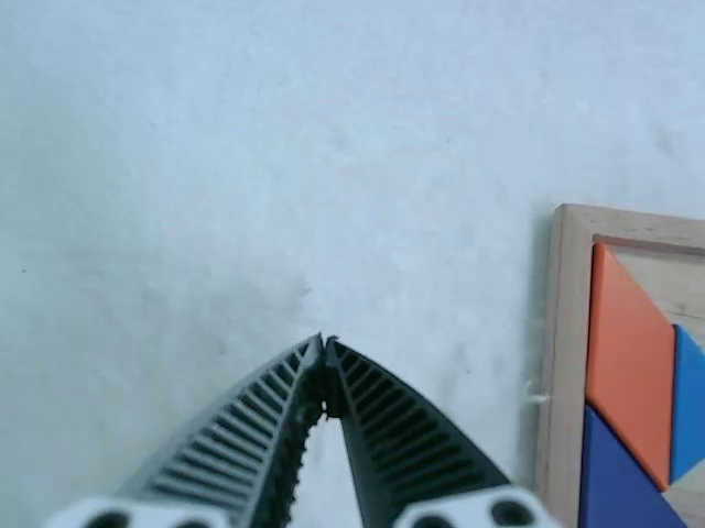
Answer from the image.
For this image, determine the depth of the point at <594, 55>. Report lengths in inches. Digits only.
7.1
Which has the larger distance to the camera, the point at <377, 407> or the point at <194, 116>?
point at <194, 116>
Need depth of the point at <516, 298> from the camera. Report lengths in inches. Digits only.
6.3
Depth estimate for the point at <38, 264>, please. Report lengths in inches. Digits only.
6.3
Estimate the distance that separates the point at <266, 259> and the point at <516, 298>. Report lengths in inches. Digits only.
3.2
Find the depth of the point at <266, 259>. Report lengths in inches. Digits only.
6.4
